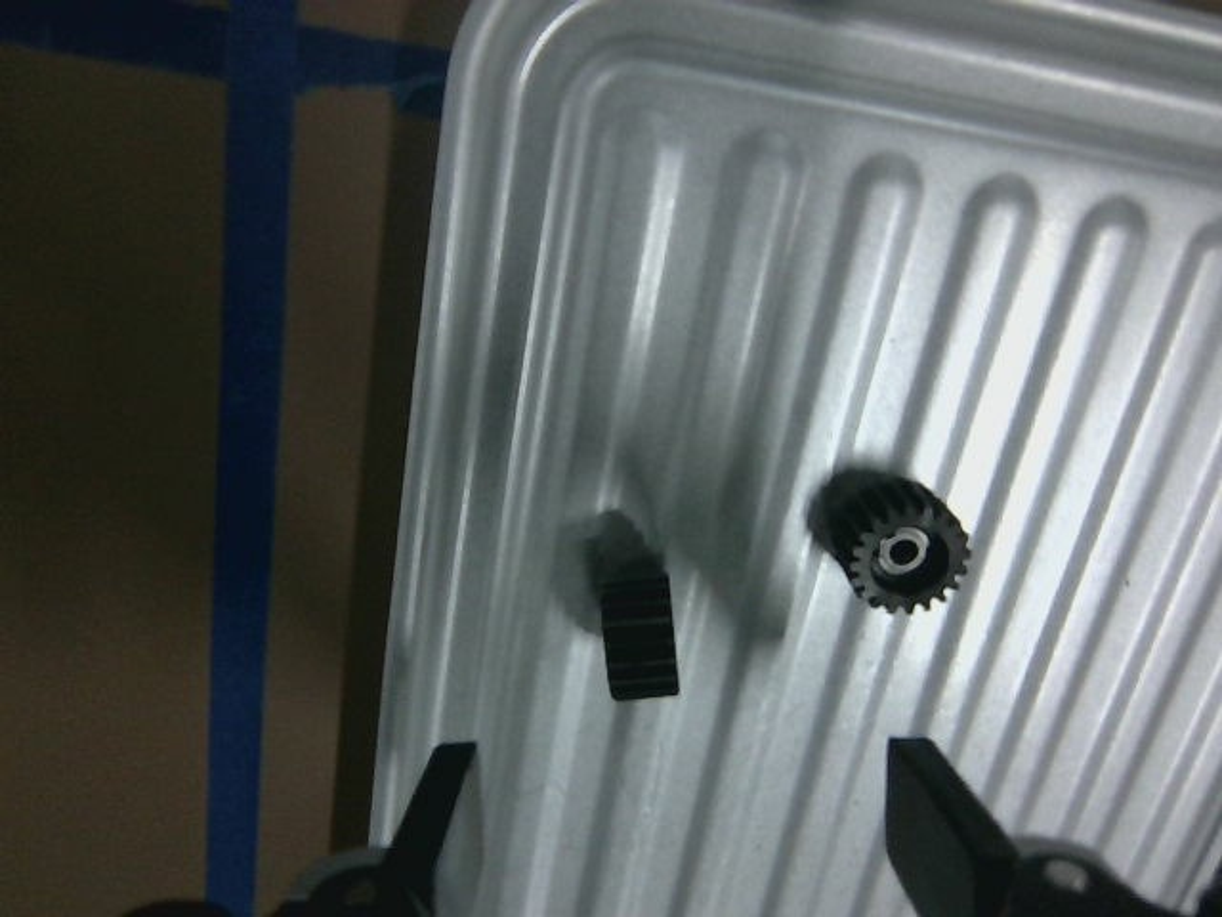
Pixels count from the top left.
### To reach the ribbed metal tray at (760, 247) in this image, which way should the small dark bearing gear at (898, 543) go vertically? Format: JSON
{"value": "up"}

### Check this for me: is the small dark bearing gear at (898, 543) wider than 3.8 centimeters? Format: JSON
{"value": false}

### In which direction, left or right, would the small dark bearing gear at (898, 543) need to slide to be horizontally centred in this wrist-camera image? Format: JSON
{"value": "left"}

